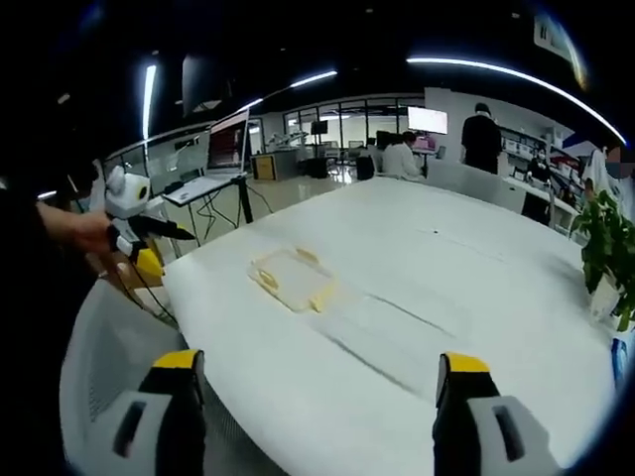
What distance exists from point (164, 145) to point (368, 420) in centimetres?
657.4

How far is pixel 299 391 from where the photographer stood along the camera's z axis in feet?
0.679

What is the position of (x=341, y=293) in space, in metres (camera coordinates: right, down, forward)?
(0.039, 0.065, 0.349)

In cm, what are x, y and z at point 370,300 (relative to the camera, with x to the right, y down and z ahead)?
(8.4, 7.5, 32.6)

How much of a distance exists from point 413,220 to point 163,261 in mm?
2266

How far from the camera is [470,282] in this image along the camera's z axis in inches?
13.05

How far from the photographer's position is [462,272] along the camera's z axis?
0.361m

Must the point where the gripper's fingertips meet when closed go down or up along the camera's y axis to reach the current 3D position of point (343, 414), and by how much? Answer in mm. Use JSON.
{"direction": "down", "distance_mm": 118}

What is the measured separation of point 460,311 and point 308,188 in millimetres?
3864

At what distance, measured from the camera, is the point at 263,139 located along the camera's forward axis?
17.380ft

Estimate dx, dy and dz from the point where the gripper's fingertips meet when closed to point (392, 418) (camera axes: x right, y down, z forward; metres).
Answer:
(0.068, 0.122, 0.036)

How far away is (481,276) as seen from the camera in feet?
1.116

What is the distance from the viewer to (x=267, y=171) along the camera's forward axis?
4.725 metres

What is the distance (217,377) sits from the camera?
219mm

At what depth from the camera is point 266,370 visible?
23.2 cm

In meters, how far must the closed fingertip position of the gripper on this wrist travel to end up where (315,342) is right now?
0.155

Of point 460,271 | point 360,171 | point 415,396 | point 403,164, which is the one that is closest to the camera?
point 415,396

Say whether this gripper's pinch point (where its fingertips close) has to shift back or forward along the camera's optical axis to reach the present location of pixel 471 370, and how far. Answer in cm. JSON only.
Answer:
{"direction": "back", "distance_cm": 6.1}

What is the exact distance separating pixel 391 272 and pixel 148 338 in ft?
1.433

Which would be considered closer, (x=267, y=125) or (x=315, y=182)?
(x=315, y=182)

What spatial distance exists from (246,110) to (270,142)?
519.4 centimetres

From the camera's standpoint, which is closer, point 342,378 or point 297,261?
point 342,378

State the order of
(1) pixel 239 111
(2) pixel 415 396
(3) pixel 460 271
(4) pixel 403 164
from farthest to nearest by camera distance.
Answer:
(4) pixel 403 164 → (1) pixel 239 111 → (3) pixel 460 271 → (2) pixel 415 396

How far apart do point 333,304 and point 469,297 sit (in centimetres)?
24.8

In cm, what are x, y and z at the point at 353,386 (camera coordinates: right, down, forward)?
(4.1, 15.4, 20.7)

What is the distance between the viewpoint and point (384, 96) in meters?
4.248

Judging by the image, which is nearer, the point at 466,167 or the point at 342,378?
the point at 342,378
